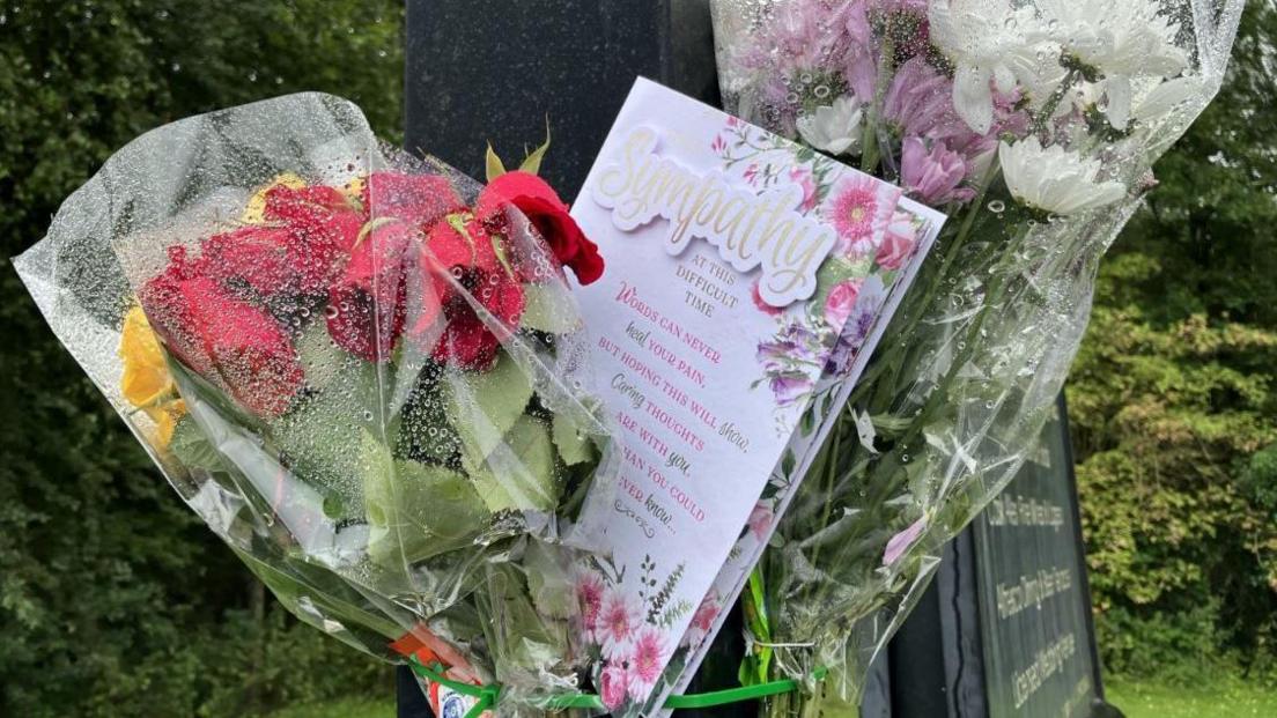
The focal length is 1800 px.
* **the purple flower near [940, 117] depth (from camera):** 73.4 cm
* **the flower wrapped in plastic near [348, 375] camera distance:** 66.7 cm
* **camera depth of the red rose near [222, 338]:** 66.1 cm
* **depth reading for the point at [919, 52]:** 73.2 cm
